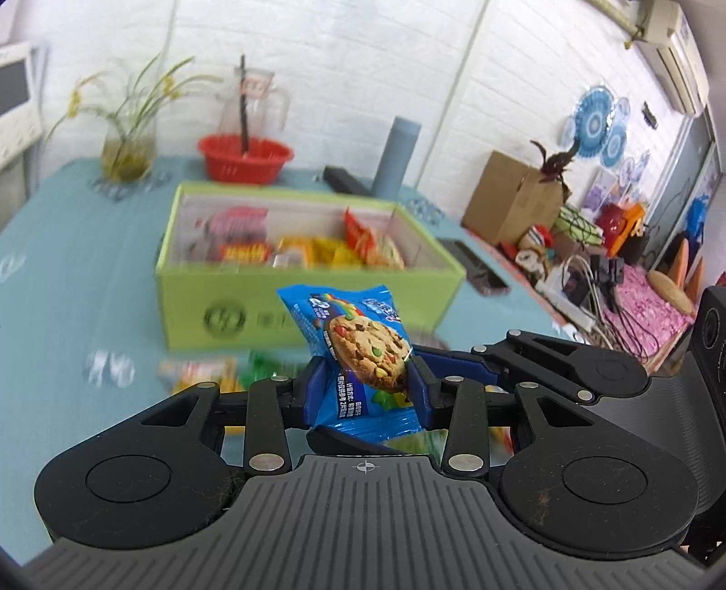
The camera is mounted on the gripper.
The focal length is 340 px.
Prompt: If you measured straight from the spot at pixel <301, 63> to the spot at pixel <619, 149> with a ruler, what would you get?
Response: roughly 1.37 meters

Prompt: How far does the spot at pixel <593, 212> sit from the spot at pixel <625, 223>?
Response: roughly 0.23 meters

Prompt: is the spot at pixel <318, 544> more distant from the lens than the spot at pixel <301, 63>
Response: no

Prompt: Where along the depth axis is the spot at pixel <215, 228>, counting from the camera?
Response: roughly 0.28 meters

